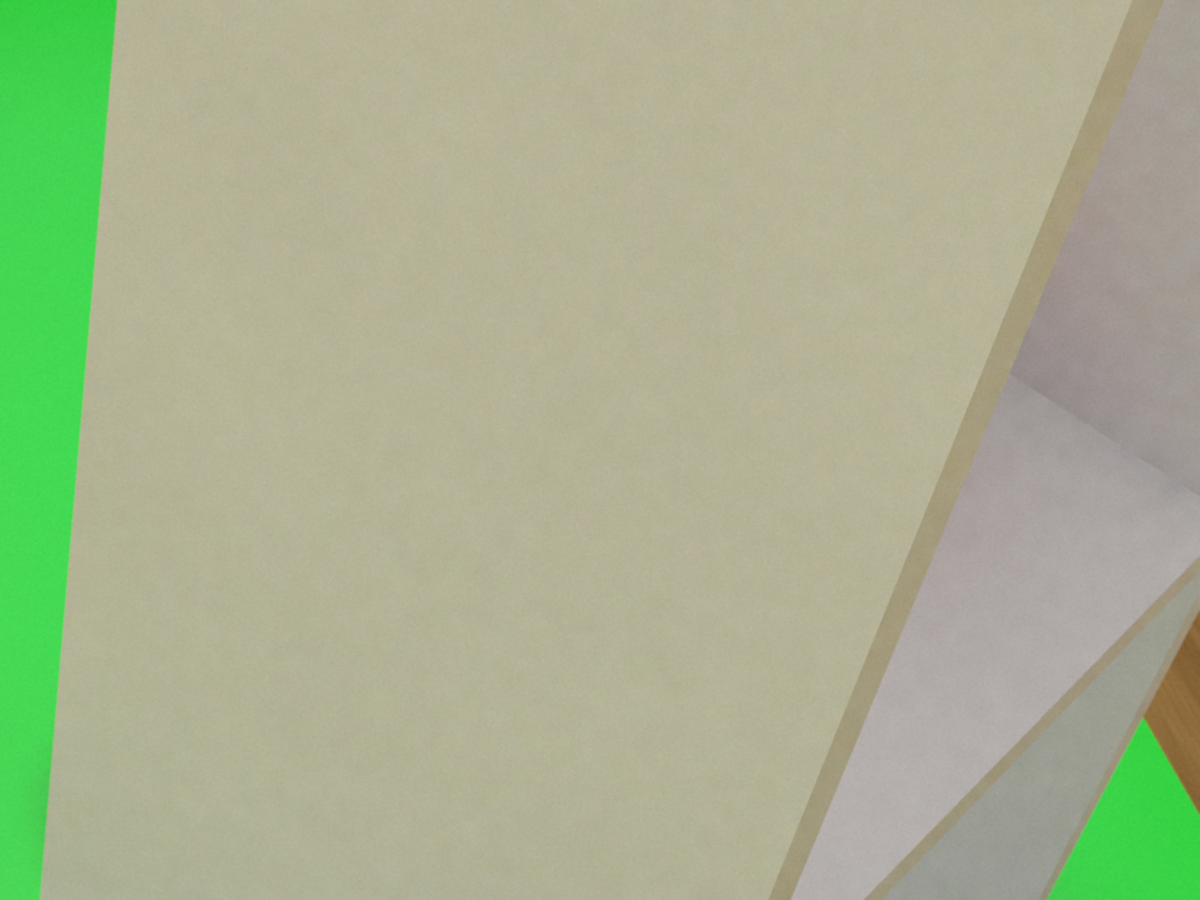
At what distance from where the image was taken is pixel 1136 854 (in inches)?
35.46

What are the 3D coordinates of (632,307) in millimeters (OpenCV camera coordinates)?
(5, -22, 393)

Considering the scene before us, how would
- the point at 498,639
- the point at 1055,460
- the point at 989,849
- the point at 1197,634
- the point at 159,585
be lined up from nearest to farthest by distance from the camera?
the point at 498,639
the point at 159,585
the point at 1055,460
the point at 989,849
the point at 1197,634

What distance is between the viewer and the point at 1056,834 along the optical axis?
708 millimetres

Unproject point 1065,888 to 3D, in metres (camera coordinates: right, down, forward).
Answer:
(0.162, 0.152, 0.883)

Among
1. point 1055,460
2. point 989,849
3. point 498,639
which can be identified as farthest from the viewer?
point 989,849

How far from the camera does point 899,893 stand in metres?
0.760

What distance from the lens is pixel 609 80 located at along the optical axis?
375 mm

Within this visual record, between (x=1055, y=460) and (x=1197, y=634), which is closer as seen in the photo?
(x=1055, y=460)

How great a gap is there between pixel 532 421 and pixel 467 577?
0.138 ft

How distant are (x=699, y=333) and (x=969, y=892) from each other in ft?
1.293

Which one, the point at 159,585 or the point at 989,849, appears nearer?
the point at 159,585

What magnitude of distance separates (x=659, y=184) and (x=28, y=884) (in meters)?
0.493

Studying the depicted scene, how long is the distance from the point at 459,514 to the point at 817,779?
7.9 centimetres

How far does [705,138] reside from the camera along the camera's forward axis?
368mm

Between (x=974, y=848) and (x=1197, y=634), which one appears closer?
(x=974, y=848)

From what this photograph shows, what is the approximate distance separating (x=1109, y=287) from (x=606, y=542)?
0.234m

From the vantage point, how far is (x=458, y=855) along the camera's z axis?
49.1 centimetres

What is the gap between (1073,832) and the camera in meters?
0.703

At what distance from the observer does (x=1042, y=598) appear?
1.925ft

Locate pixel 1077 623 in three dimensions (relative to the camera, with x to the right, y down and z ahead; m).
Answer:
(0.110, 0.040, 0.583)

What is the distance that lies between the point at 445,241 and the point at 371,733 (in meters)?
0.119

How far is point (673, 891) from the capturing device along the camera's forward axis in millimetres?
453
